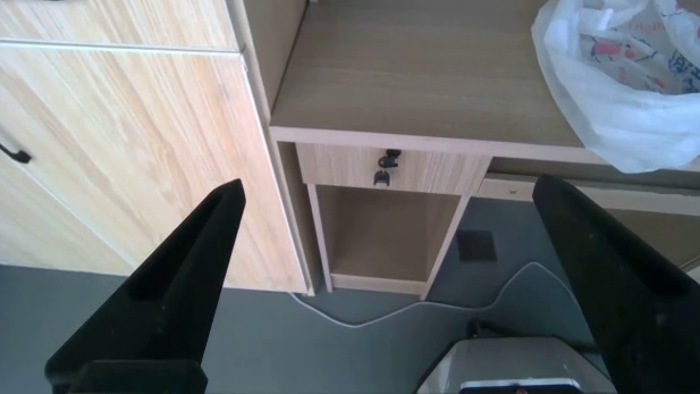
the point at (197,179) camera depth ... 0.52 meters
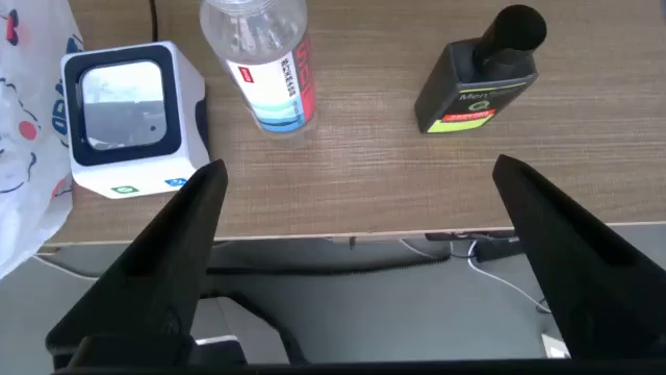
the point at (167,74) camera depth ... 0.29 meters
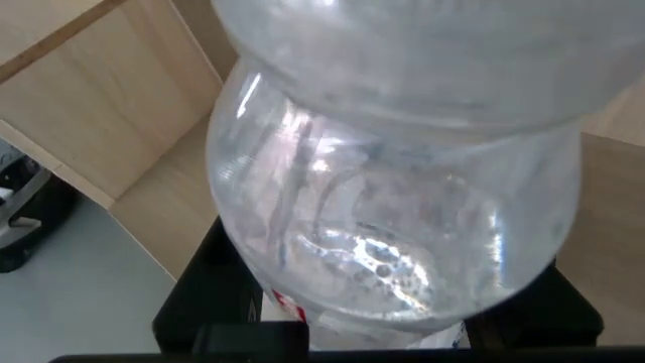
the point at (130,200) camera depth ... 0.55 meters
